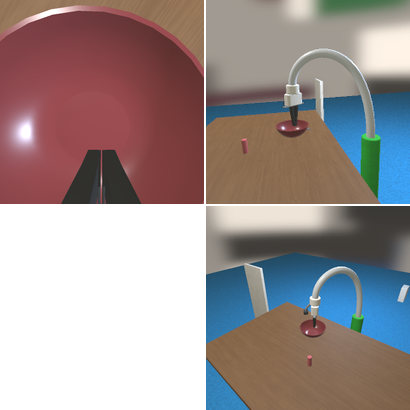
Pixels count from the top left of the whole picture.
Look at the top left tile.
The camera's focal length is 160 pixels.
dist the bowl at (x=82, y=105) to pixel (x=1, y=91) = 68 mm
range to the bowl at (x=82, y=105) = 154 mm
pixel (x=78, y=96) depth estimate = 153 mm
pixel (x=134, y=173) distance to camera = 153 mm
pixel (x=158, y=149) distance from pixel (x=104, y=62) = 94 mm
